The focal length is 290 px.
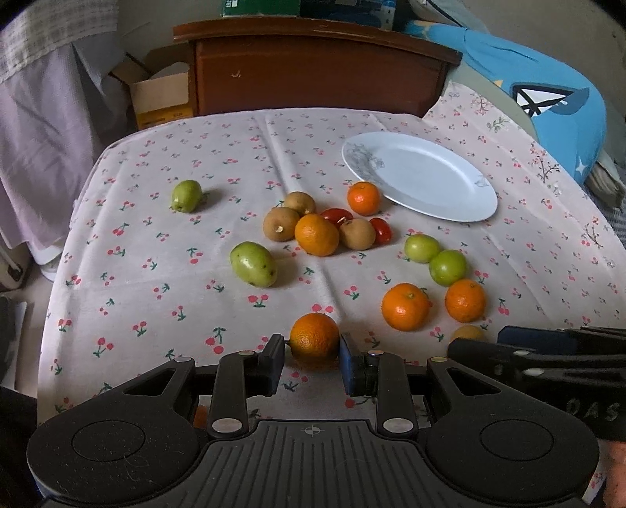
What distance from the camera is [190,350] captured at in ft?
0.54

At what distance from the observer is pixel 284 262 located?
22.0 centimetres

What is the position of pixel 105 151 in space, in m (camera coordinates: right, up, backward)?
(-0.318, 0.181, -0.336)

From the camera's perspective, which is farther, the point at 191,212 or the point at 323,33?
the point at 323,33

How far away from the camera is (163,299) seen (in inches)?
7.30

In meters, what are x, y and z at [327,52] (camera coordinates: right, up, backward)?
(0.022, 0.342, -0.365)

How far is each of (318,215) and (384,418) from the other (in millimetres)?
171

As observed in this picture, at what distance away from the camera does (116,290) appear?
18.3 cm

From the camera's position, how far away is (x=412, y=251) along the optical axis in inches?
8.86

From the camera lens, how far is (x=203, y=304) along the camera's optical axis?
188mm

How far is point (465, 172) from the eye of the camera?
347 mm

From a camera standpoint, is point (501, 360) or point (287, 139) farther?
point (287, 139)

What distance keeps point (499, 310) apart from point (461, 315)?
52mm

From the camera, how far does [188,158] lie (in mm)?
315

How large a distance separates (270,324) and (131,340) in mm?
95

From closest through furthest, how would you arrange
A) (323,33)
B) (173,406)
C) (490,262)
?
(173,406) < (490,262) < (323,33)

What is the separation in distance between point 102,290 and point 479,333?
27.6cm
